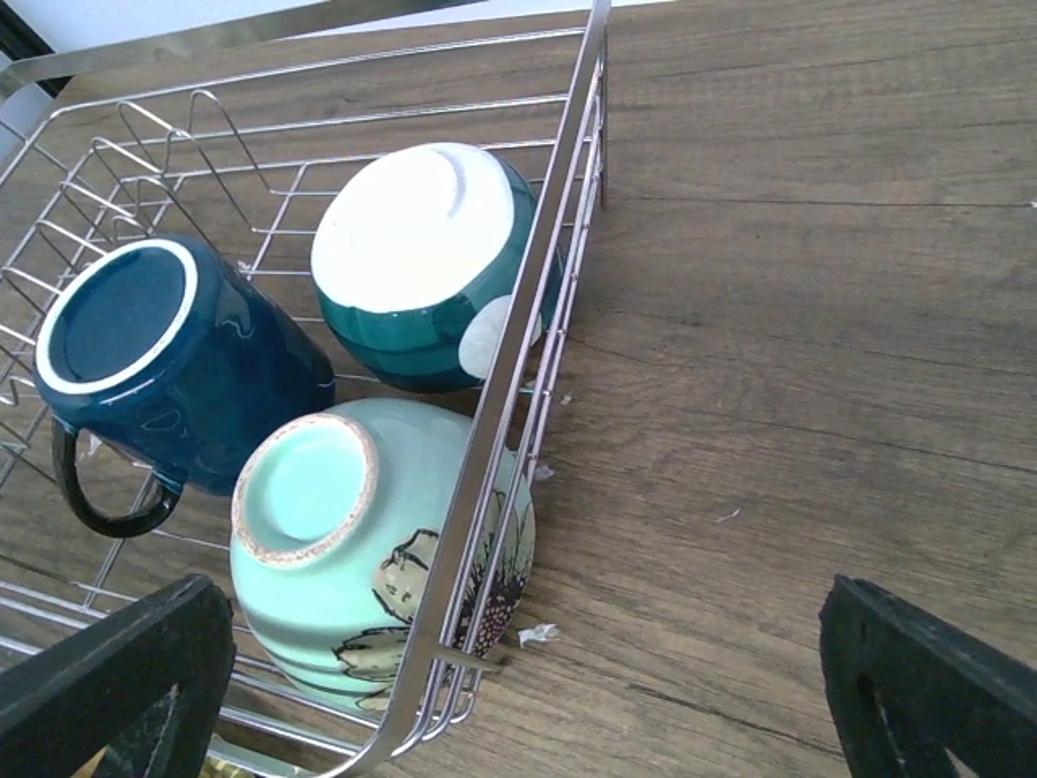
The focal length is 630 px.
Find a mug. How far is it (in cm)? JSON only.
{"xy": [164, 355], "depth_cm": 22.3}
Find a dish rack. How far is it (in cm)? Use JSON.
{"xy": [185, 161], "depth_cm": 50.1}
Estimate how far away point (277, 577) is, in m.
0.201
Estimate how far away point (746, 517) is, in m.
0.244
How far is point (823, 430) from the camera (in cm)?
25.0
